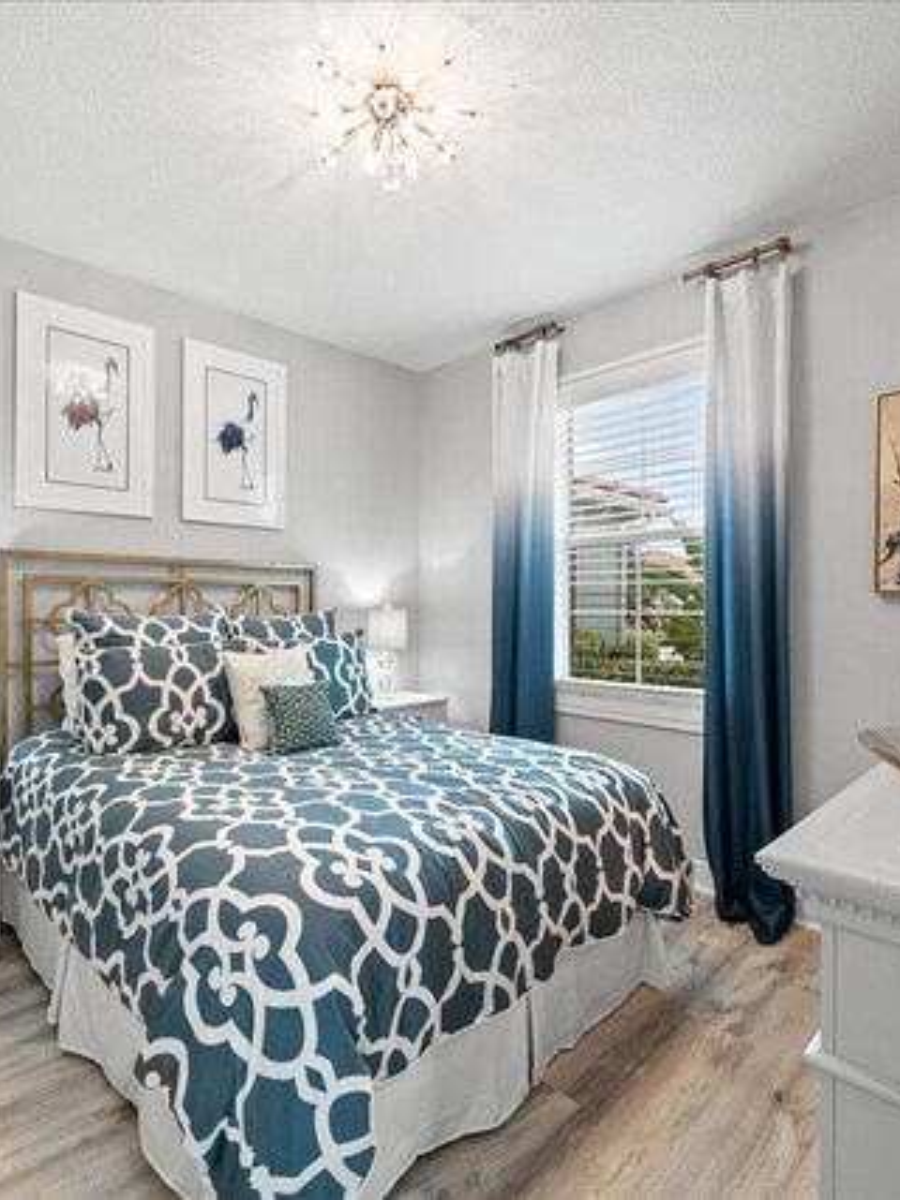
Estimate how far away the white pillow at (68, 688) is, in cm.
274.2
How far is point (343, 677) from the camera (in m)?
3.102
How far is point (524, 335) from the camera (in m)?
3.755
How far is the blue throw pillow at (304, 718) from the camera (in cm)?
256.6
